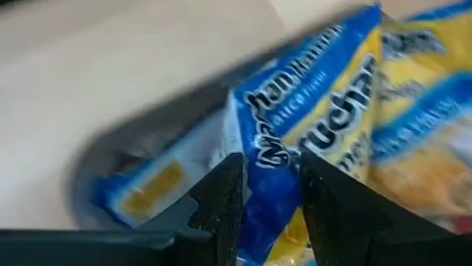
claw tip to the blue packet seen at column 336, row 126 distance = 3 cm
